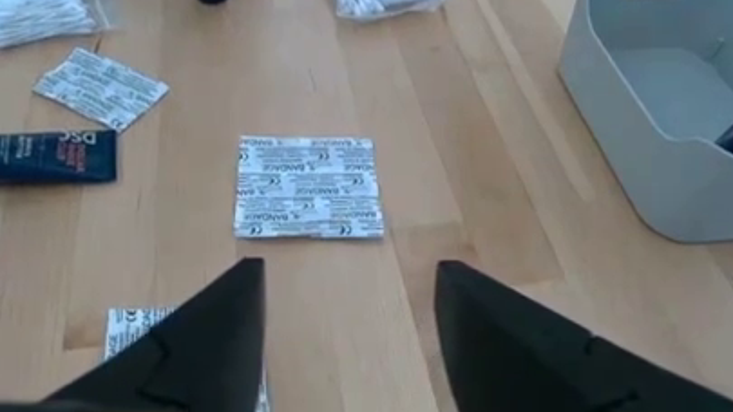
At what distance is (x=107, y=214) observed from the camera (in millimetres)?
346

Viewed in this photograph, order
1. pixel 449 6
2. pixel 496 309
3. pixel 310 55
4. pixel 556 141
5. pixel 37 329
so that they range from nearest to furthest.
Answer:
pixel 496 309 < pixel 37 329 < pixel 556 141 < pixel 310 55 < pixel 449 6

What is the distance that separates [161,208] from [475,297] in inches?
11.74

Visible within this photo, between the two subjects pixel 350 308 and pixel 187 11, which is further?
pixel 187 11

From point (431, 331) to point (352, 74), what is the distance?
213mm

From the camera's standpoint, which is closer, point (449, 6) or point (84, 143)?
point (84, 143)

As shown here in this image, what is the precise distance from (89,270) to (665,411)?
12.62 inches

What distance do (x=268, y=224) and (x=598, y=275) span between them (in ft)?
0.64

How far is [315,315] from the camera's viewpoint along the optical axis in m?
0.32

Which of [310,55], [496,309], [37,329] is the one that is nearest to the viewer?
[496,309]

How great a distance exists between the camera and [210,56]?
1.457 feet

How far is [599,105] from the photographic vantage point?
411 mm

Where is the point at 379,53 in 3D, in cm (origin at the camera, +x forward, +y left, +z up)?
(46.5, -0.9, 12.1)

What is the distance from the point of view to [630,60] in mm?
482

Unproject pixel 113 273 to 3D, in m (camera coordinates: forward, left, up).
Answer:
(0.322, 0.145, -0.039)

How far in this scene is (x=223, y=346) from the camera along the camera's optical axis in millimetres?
71

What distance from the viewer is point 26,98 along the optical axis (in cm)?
39.9

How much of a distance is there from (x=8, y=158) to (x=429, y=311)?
269 millimetres

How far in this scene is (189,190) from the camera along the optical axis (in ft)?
1.20

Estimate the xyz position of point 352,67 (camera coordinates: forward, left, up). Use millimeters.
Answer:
(451, 12, 107)

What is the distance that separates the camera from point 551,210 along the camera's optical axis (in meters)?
0.38

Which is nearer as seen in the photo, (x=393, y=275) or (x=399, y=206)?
(x=393, y=275)

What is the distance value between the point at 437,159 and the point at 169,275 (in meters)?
0.19
